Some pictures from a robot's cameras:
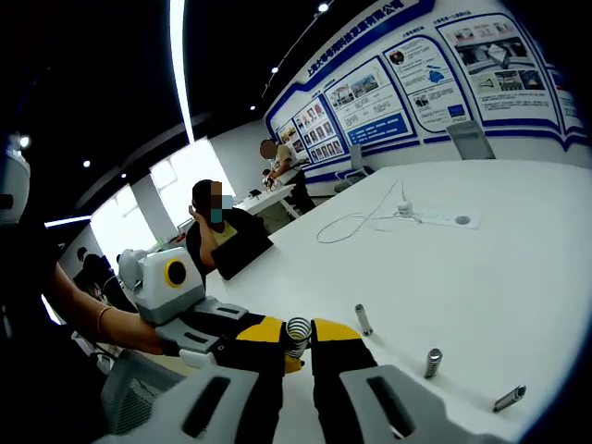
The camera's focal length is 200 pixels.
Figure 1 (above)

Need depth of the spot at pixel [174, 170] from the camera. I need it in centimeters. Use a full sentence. The spot at pixel [174, 170] appears at a camera distance of 396.6 cm.
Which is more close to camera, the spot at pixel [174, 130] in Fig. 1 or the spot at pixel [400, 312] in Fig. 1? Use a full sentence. Weighing the spot at pixel [174, 130] in Fig. 1 against the spot at pixel [400, 312] in Fig. 1 for camera distance, the nearer is the spot at pixel [400, 312] in Fig. 1.
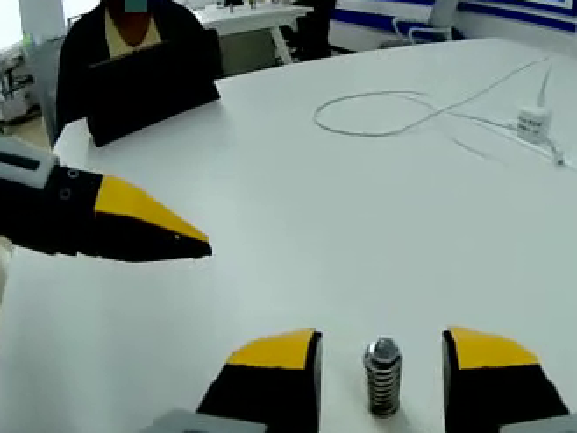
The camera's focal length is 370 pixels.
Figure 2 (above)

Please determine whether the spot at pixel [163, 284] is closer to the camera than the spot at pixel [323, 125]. Yep.
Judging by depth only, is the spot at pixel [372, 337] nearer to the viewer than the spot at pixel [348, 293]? Yep.
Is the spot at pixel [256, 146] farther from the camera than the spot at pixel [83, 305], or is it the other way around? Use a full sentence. Of the spot at pixel [256, 146] and the spot at pixel [83, 305], the one farther from the camera is the spot at pixel [256, 146].
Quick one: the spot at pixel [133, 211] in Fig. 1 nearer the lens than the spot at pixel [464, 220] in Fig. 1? Nope.
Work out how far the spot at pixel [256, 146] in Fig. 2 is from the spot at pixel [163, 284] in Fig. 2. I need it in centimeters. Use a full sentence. The straight-line distance between the spot at pixel [256, 146] in Fig. 2 and the spot at pixel [163, 284] in Fig. 2 is 22.1 cm.
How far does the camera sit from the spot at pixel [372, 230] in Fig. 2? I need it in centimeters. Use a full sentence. The distance between the camera and the spot at pixel [372, 230] in Fig. 2 comes out to 28.4 cm.
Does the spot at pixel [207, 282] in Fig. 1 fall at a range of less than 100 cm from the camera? Yep.
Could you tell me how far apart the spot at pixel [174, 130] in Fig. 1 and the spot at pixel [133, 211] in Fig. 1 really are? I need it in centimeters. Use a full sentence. The Euclidean distance from the spot at pixel [174, 130] in Fig. 1 to the spot at pixel [133, 211] in Fig. 1 measures 234.7 cm.
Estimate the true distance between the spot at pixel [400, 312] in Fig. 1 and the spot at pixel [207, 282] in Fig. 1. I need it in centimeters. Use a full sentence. From the spot at pixel [400, 312] in Fig. 1 to the spot at pixel [207, 282] in Fig. 1 it is 67.6 cm.
